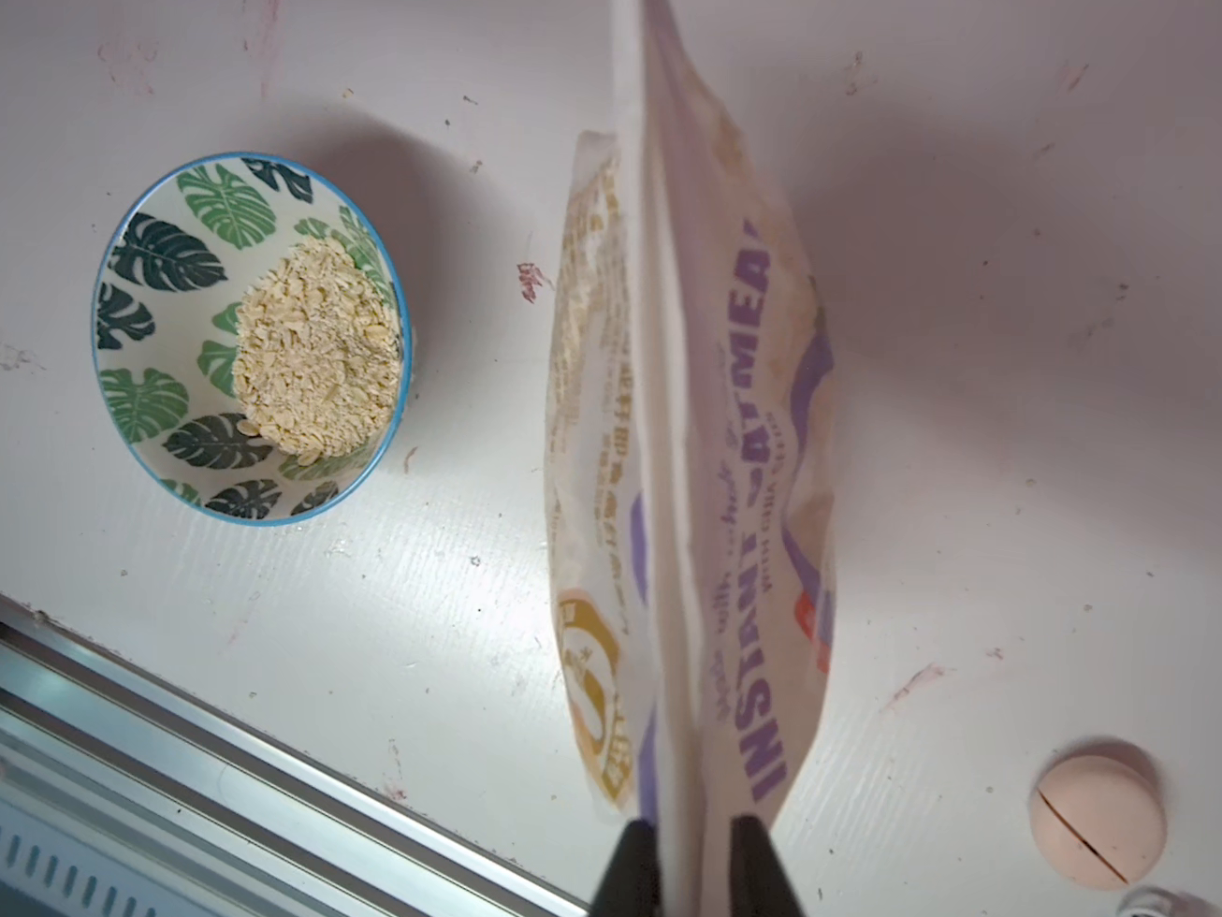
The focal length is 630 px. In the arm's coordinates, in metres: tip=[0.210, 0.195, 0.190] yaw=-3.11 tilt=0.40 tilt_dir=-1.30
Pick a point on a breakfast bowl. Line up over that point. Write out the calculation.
Breakfast bowl: at (165, 268)
Where the gripper would land: (730, 588)
Gap right in the picture ~ -0.213 m
Gap up in the picture ~ 0.118 m
Picture right, in the arm's axes = (cos(yaw), sin(yaw)) = (cos(-3.11), sin(-3.11)) = (-1.000, -0.032)
Picture up, in the arm's axes = (-sin(yaw), cos(yaw)) = (0.032, -1.000)
Move = gap right * picture right + gap up * picture up = -0.213 * (-1.000, -0.032) + 0.118 * (0.032, -1.000) = (0.217, -0.111) m
New position = tip + move = (0.210, 0.195) + (0.217, -0.111) = (0.427, 0.084) m
Length of the move = sqrt(0.217**2 + (-0.111)**2) = 0.244 m
Lined up already (within 0.02 m)? 0.244 >= 0.02, so no
